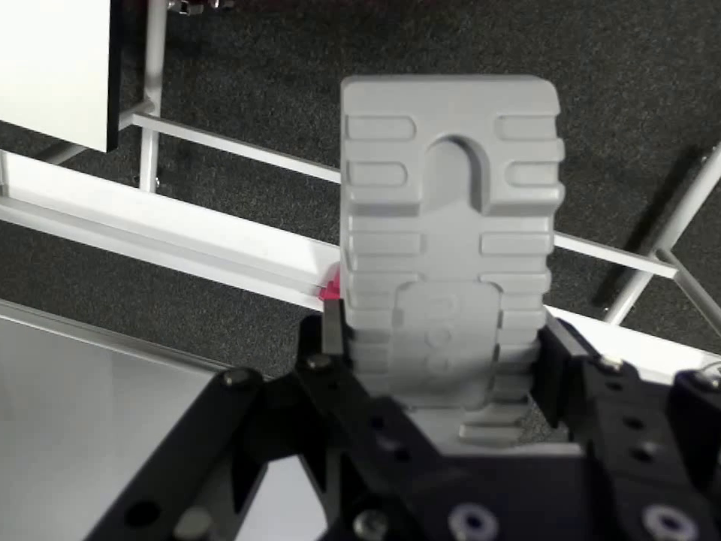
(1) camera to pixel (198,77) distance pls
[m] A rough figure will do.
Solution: 1.3
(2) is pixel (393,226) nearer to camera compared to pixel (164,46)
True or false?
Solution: True.
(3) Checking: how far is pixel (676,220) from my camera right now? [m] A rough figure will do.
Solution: 1.4
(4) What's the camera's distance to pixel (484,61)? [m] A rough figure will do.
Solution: 1.2
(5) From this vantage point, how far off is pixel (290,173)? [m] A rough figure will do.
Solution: 1.4
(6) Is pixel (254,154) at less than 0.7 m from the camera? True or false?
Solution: False.
